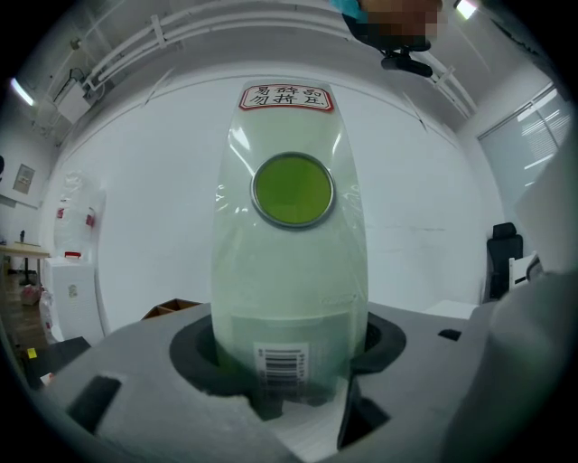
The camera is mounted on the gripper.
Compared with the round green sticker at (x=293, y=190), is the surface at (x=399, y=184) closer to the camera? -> no
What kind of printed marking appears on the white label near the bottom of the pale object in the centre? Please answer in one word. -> Barcode
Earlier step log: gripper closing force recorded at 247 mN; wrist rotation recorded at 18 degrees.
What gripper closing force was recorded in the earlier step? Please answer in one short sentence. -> The recorded gripper closing force was 247 mN.
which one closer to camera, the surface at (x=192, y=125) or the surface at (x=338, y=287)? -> the surface at (x=338, y=287)
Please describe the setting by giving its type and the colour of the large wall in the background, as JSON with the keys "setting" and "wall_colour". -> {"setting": "indoor room", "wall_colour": "white"}
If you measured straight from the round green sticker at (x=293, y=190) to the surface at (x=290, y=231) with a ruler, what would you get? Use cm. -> 2.4 cm
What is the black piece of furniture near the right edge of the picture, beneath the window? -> An office chair
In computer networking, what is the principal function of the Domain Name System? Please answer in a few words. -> Translating domain names into IP addresses
